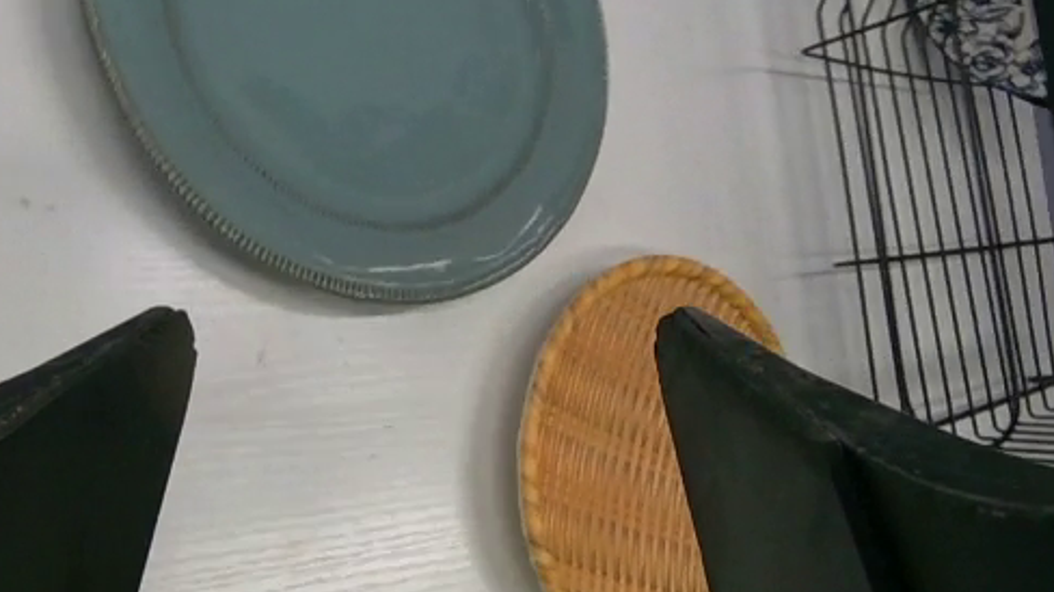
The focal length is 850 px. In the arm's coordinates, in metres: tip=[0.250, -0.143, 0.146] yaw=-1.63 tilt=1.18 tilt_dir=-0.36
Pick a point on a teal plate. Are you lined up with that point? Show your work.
Teal plate: pixel (344, 5)
Spot straight below the gripper: (176, 358)
Error right in the image ≈ 0.053 m
Error up in the image ≈ 0.131 m
Image right, in the arm's axes = (cos(yaw), sin(yaw)) = (cos(-1.63), sin(-1.63)) = (-0.059, -0.998)
Image up, in the arm's axes = (-sin(yaw), cos(yaw)) = (0.998, -0.059)
Move = error right · image right + error up · image up = 0.053 · (-0.059, -0.998) + 0.131 · (0.998, -0.059) = (0.128, -0.061) m
Target = tip + move = (0.250, -0.143) + (0.128, -0.061) = (0.378, -0.204) m
Length of the move = √(0.128² + (-0.061)²) = 0.142 m
Lined up (within 0.02 m)? 0.142 ≥ 0.02, so no
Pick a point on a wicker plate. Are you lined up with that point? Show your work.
Wicker plate: pixel (636, 469)
Spot straight below the gripper: (176, 358)
Error right in the image ≈ 0.196 m
Error up in the image ≈ -0.043 m
Image right, in the arm's axes = (cos(yaw), sin(yaw)) = (cos(-1.63), sin(-1.63)) = (-0.059, -0.998)
Image up, in the arm's axes = (-sin(yaw), cos(yaw)) = (0.998, -0.059)
Move = error right · image right + error up · image up = 0.196 · (-0.059, -0.998) + (-0.043) · (0.998, -0.059) = (-0.054, -0.193) m
Target = tip + move = (0.250, -0.143) + (-0.054, -0.193) = (0.196, -0.336) m
Length of the move = √((-0.054)² + (-0.193)²) = 0.200 m
Lined up (within 0.02 m)? 0.200 ≥ 0.02, so no
